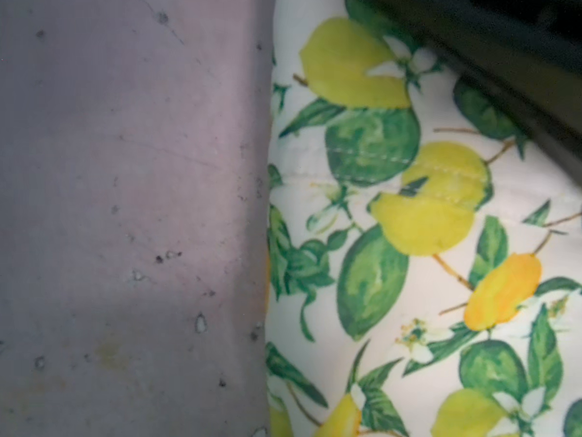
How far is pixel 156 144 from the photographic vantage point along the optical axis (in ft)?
0.309

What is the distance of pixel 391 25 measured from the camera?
0.283 ft

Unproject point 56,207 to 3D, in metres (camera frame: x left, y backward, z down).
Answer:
(0.061, -0.092, -0.002)

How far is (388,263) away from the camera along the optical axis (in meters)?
0.081

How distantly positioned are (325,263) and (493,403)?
0.061 meters

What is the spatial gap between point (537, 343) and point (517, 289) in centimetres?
1.6

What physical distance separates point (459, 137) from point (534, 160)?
21 mm

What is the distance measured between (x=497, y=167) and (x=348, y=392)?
0.219ft

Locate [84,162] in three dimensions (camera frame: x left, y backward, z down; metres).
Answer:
(0.054, -0.093, -0.013)

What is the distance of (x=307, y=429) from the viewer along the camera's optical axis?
0.245ft

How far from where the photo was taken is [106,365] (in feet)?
0.293

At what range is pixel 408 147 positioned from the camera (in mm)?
84

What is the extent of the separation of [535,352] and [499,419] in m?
0.021

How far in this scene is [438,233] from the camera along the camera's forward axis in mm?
83

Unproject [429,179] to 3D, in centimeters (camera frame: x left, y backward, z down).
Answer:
(-3.6, -8.3, -0.9)

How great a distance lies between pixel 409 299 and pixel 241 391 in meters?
0.053

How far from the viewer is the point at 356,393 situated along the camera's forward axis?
0.080m

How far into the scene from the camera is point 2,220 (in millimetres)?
91
